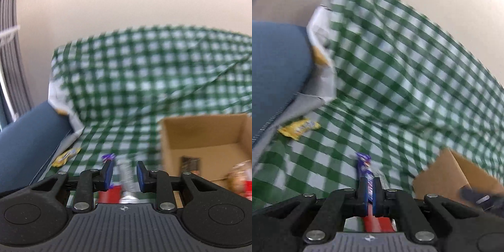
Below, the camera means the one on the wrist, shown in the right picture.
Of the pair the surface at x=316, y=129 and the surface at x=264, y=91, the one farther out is the surface at x=316, y=129.
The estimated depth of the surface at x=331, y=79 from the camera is 42.9 centimetres.
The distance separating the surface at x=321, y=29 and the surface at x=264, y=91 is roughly 29.8 centimetres.
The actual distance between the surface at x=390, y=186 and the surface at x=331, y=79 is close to 28.4 centimetres.
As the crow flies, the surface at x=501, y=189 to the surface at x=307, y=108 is 59.8 centimetres.
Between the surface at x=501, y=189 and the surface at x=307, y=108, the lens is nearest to the surface at x=307, y=108.
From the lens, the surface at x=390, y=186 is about 39.4 centimetres away.
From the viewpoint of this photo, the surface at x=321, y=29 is 42.0 centimetres away.
